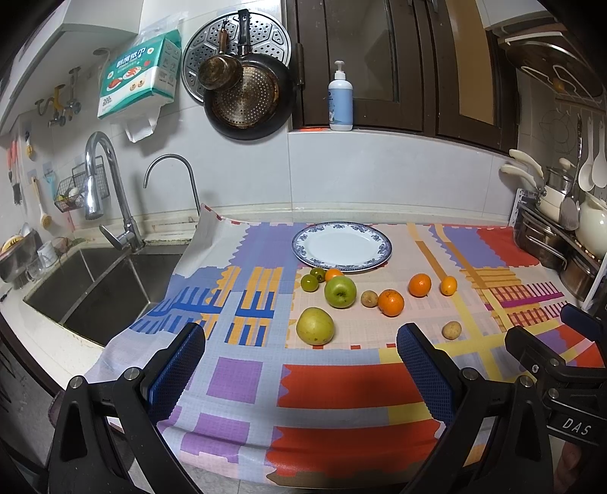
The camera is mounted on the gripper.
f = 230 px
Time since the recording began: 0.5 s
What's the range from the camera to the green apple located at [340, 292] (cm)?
33.7 centimetres
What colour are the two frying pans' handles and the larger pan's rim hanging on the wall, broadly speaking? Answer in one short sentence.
They are dark, mostly black.
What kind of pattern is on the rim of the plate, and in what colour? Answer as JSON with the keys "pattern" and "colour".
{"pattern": "floral", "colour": "blue"}
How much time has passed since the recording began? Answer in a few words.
0.5 seconds
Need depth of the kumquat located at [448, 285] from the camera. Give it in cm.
34.6 centimetres
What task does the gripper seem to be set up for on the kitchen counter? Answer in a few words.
Picking up fruit, perhaps onto a plate
